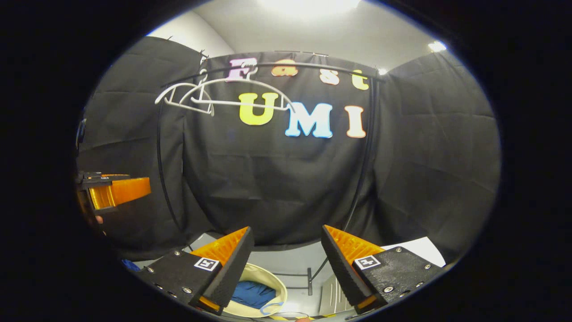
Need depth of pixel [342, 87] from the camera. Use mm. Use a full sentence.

Along the camera's viewing axis, pixel [342, 87] is 943 millimetres out.

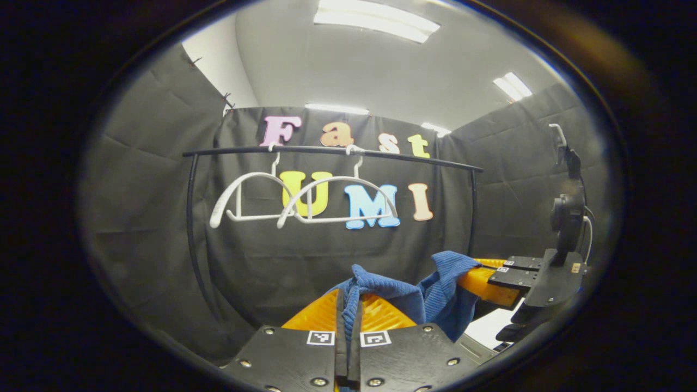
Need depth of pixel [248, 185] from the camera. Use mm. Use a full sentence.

Along the camera's viewing axis, pixel [248, 185] is 739 millimetres out.

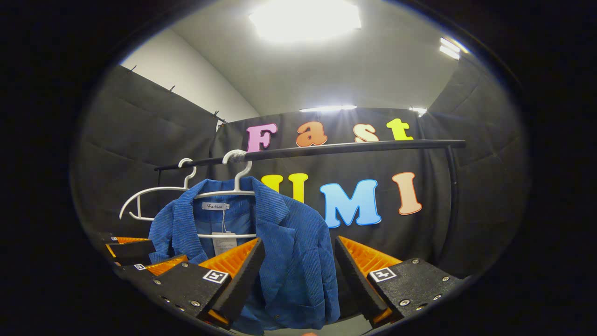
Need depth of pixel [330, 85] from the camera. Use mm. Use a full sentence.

Along the camera's viewing axis, pixel [330, 85] is 2075 millimetres out.

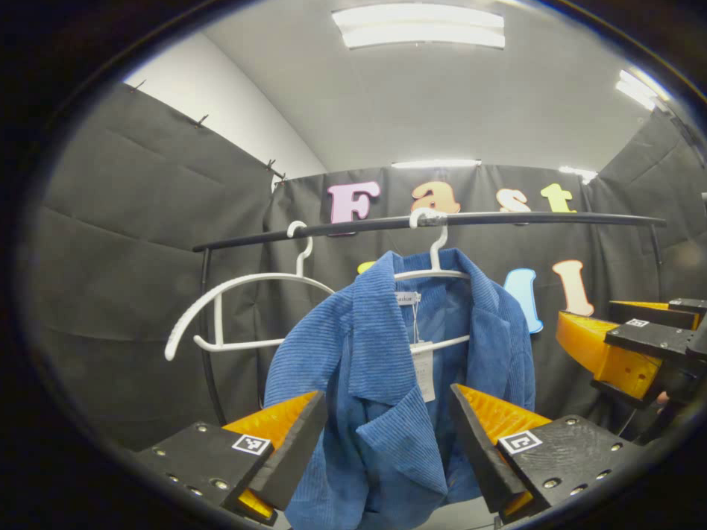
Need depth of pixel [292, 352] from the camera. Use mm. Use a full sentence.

Along the camera's viewing axis, pixel [292, 352] is 186 millimetres out.

